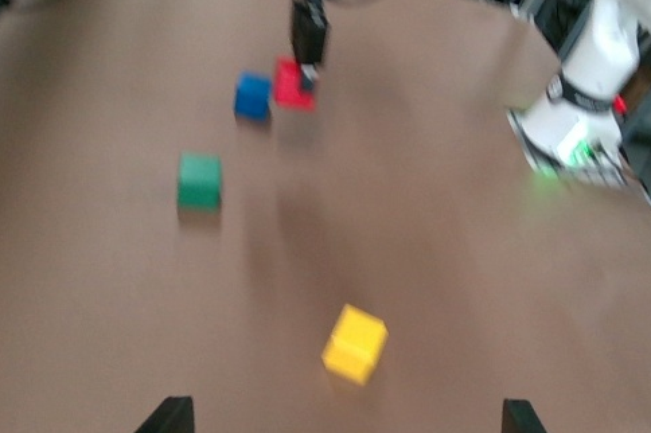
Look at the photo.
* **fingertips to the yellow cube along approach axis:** 396 mm.
